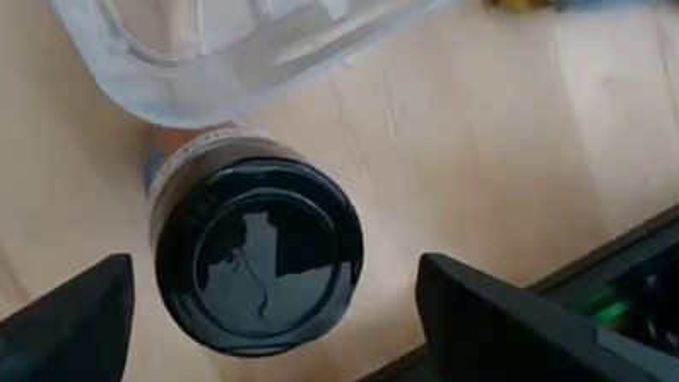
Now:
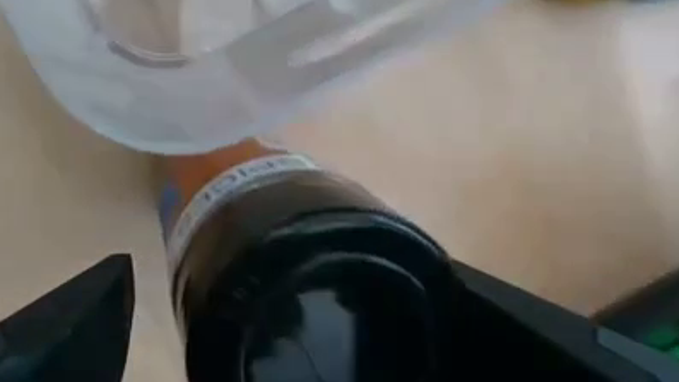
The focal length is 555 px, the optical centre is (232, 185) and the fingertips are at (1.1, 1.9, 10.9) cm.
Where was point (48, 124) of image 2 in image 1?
[74, 113]
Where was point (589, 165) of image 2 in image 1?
[530, 150]
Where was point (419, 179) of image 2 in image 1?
[387, 162]
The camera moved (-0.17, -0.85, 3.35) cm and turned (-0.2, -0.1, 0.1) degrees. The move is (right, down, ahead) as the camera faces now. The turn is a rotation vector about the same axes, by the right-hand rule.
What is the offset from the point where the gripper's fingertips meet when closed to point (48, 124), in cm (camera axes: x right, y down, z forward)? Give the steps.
Same point in image 1: (74, 113)
Lens distortion: small
With the camera's turn undone = (74, 113) rotated by (0.2, 0.1, -0.1) degrees = (75, 111)
Shift in x = 75 − 48 = 27 px
Pixels from centre = 75 − 232 = -157 px
Depth = (focal length × move right − pixels from centre × move ahead) / shift = (555 × (-0.17) − (-157) × 3.35) / 27 = (-94.35 − (-525.95)) / 27 = 431.6 / 27 = 16.0 cm
Right of the camera = (x − centre x) × depth / focal length = (48 − 232) × 16.0 / 555 = -5.3 cm
Down from the camera = (y − centre y) × depth / focal length = (124 − 185) × 16.0 / 555 = -1.8 cm
Offset = (right, down, depth) − fingertips = (-5.3, -1.8, 16.0) − (1.1, 1.9, 10.9) = (-6.4, -3.7, 5.1) cm
Would the fingertips close on that exact spot? no
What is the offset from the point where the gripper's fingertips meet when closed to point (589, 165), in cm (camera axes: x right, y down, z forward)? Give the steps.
Same point in image 1: (530, 150)
Lens distortion: small
With the camera's turn undone = (530, 150) rotated by (0.2, 0.1, -0.1) degrees = (531, 147)
Shift in x = 531 − 589 = -58 px
Pixels from centre = 531 − 232 = 299 px
Depth = (focal length × move right − pixels from centre × move ahead) / shift = (555 × (-0.17) − 299 × 3.35) / (-58) = (-94.35 − 1001.65) / (-58) = -1096 / (-58) = 18.9 cm
Right of the camera = (x − centre x) × depth / focal length = (589 − 232) × 18.9 / 555 = 12.2 cm
Down from the camera = (y − centre y) × depth / focal length = (165 − 185) × 18.9 / 555 = -0.7 cm
Offset = (right, down, depth) − fingertips = (12.2, -0.7, 18.9) − (1.1, 1.9, 10.9) = (11.1, -2.6, 8.0) cm
Would the fingertips close on that exact spot? no
